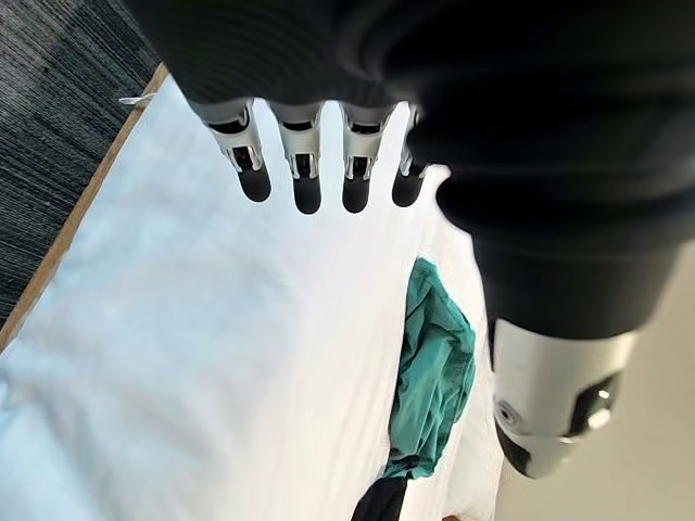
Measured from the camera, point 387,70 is 58 millimetres away.
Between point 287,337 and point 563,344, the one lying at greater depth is point 287,337.
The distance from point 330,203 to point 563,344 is 293 millimetres.
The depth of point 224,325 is 261 millimetres.
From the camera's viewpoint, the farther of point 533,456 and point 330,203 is point 330,203.
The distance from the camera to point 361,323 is 379 millimetres.
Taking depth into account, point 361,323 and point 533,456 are 294 millimetres apart.
